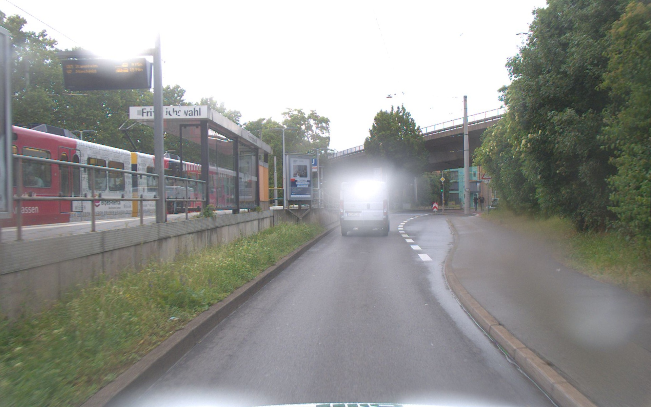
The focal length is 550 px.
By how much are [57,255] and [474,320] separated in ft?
17.0

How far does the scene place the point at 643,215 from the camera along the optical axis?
28.4 feet

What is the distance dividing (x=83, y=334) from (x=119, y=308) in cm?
94

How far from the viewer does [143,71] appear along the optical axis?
1055 centimetres

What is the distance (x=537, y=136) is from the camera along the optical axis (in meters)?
15.0

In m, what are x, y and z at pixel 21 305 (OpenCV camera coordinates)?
(-3.17, 1.03, 5.60)

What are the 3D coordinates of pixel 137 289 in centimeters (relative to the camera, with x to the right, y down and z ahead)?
(-248, 108, 699)

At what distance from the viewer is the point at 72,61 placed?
10463 millimetres

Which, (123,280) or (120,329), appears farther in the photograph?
(123,280)

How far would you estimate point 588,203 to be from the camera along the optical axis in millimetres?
14506

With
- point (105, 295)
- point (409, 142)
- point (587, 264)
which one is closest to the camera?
point (105, 295)

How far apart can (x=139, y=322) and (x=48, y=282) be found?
1294mm

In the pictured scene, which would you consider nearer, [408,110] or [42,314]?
[42,314]

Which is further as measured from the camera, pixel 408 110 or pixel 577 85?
pixel 408 110

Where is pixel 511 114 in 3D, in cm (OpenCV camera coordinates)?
(567, -257, 1716)

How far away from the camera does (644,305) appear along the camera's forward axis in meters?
6.99

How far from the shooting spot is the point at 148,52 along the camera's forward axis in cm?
1065

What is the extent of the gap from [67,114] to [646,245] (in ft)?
159

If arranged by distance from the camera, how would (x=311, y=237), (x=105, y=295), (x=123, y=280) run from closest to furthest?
1. (x=105, y=295)
2. (x=123, y=280)
3. (x=311, y=237)

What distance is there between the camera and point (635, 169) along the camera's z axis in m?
9.15

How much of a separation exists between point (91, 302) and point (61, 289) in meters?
1.15

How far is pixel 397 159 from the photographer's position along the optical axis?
216 feet

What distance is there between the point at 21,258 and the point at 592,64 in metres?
11.0
